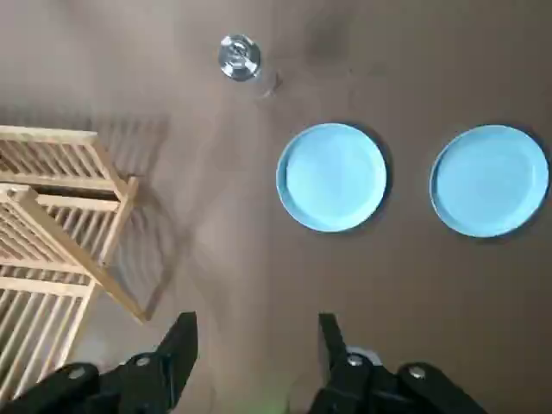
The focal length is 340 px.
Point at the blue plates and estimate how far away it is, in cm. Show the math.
Location: (332, 176)
Opposite edges: (276, 178), (387, 178)
Apparent size = 387 - 276 = 111 px
Actual size: about 19.1 cm
Depth = focal length * actual size / apparent size = 340 * 19.1 / 111 = 58.5 cm
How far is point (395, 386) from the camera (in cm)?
10.0
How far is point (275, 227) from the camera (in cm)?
61.7
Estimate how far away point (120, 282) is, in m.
0.672
